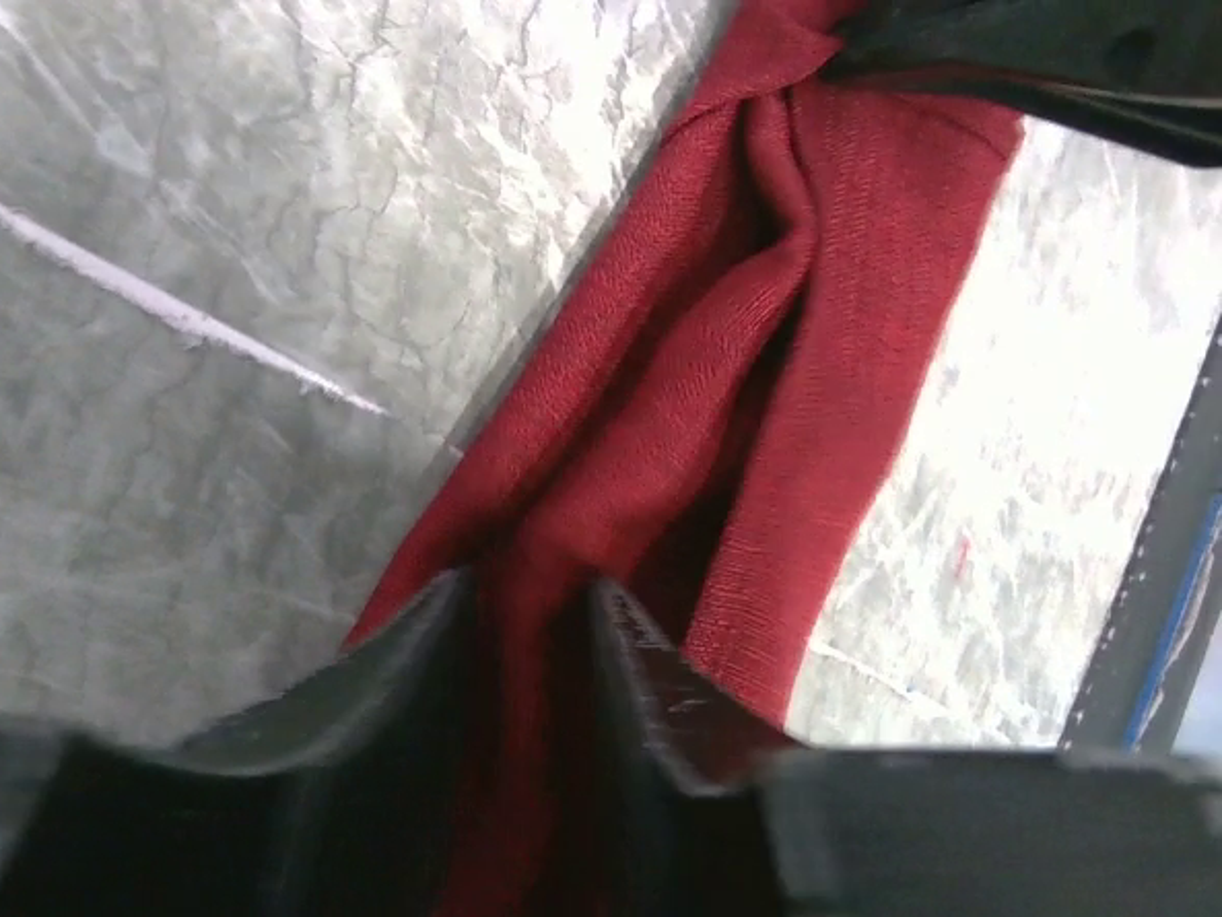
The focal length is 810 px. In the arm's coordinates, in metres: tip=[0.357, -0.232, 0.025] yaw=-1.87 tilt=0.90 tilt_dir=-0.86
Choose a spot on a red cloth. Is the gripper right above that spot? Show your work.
Red cloth: pixel (693, 442)
Where the gripper would land: (508, 586)
Gap right in the image ≈ 0.039 m
Gap up in the image ≈ 0.027 m
Image right, in the arm's axes = (cos(yaw), sin(yaw)) = (cos(-1.87), sin(-1.87)) = (-0.295, -0.956)
Image up, in the arm's axes = (-sin(yaw), cos(yaw)) = (0.956, -0.295)
Move = gap right × image right + gap up × image up = 0.039 × (-0.295, -0.956) + 0.027 × (0.956, -0.295) = (0.014, -0.045) m
Goal = tip + move = (0.357, -0.232) + (0.014, -0.045) = (0.371, -0.277) m
Length of the move = √(0.014² + (-0.045)²) = 0.047 m
Lined up (within 0.02 m)? 0.047 ≥ 0.02, so no
